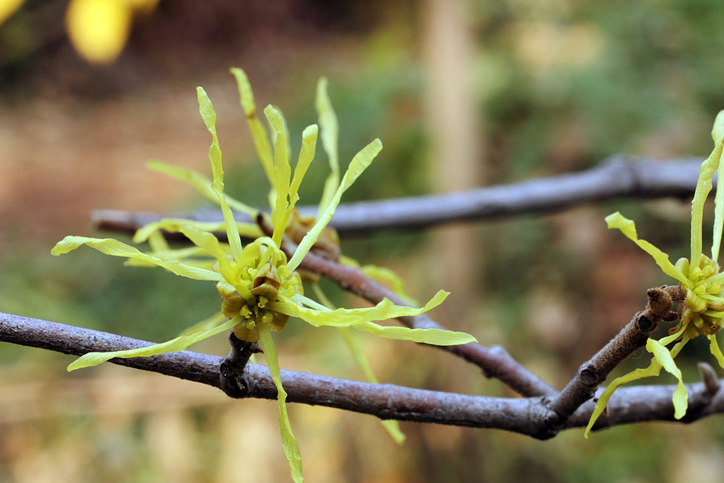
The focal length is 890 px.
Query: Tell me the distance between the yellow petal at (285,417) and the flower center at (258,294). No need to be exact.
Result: Approx. 1 centimeter
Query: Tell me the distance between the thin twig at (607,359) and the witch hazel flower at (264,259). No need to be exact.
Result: Approx. 3 centimeters
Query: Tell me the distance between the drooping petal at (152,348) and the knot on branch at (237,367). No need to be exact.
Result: Approx. 1 centimeter
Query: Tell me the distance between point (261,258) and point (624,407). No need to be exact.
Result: Approx. 4 centimeters
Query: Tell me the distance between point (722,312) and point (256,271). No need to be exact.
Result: Approx. 4 centimeters
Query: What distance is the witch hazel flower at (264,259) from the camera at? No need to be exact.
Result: Approx. 8 centimeters
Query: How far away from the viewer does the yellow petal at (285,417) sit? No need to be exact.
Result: Approx. 8 centimeters
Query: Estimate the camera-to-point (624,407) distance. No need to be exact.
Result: Approx. 10 centimeters
